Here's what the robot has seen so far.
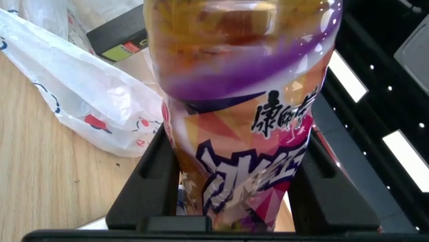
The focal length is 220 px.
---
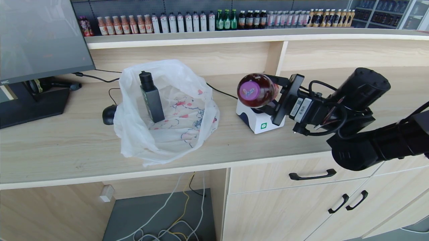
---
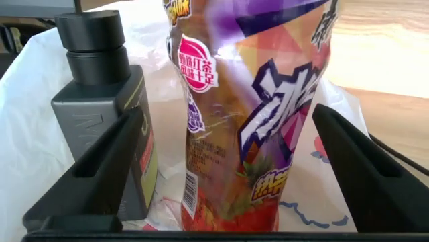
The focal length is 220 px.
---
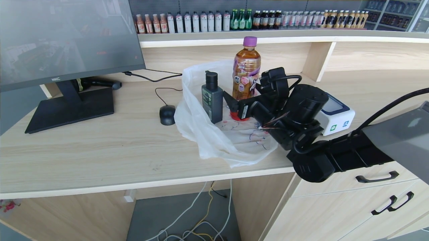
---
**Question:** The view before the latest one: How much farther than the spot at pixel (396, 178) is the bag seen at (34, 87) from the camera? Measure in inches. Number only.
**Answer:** 4

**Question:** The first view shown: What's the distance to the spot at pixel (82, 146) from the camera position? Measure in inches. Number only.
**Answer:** 9

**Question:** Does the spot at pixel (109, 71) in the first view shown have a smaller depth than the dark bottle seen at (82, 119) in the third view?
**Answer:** no

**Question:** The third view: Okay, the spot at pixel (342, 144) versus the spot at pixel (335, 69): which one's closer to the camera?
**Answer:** spot at pixel (342, 144)

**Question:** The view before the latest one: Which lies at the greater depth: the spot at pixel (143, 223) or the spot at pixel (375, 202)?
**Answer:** spot at pixel (143, 223)

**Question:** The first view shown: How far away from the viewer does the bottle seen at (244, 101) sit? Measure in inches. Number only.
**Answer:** 3

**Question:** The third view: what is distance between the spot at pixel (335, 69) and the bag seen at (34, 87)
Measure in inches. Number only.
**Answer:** 17

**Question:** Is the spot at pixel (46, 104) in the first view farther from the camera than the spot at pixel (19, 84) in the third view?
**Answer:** yes

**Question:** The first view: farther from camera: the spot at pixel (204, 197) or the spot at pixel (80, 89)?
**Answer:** spot at pixel (80, 89)

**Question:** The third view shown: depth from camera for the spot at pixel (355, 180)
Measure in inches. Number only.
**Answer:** 3

